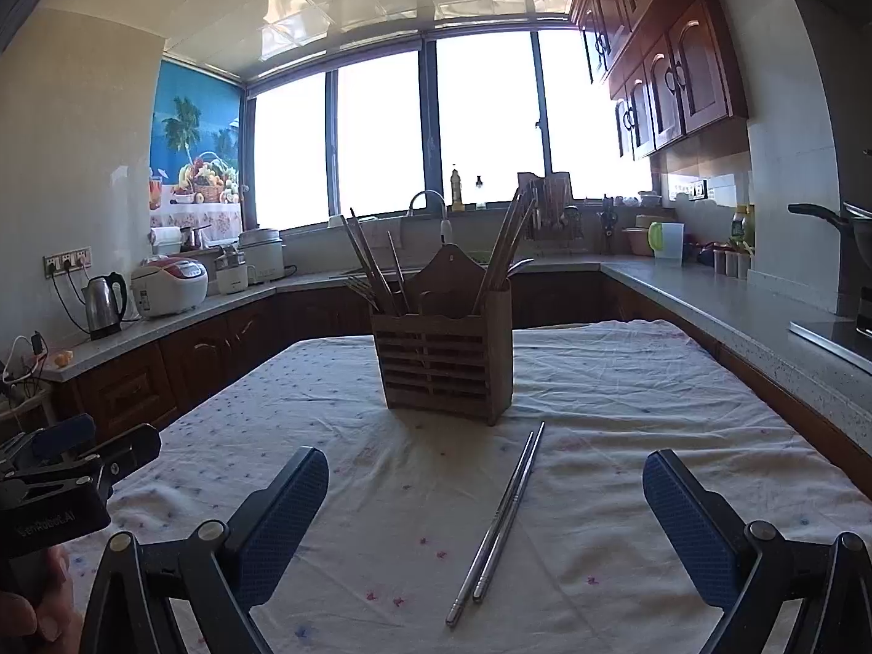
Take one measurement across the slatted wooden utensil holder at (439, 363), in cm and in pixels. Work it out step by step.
True size ≈ 15.6 cm
Opposite edges: (382, 376), (513, 351)
Size in pixels = sqrt((513 - 382)^2 + (376 - 351)^2) = 133 px
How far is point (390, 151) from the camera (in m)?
2.045
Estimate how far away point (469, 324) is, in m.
0.369
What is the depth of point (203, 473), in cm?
29.4
